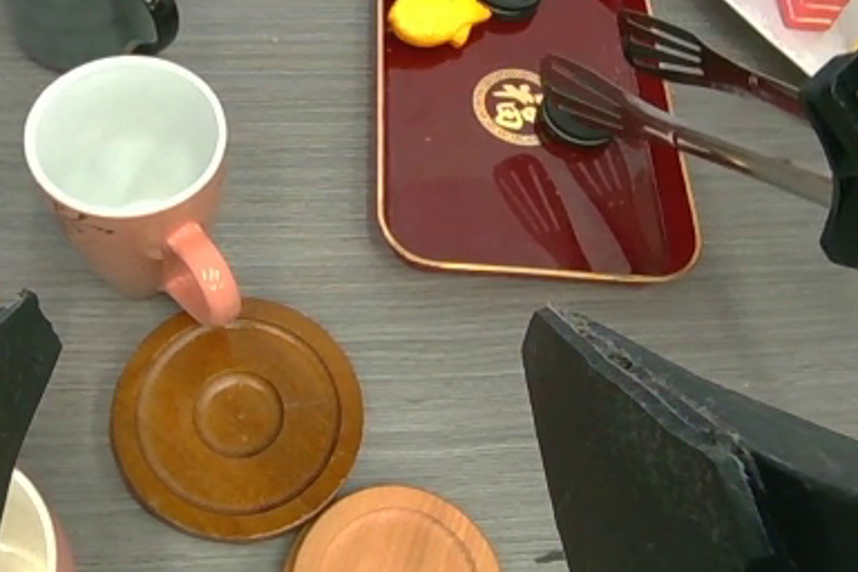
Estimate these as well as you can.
1. For someone facing the lens head-on, which arm, right or left, could reach the pink mug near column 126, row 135 without crossing their body?
right
2. Trimming one side off the image so that the pink mug stays in, which side goes, the left or right?
right
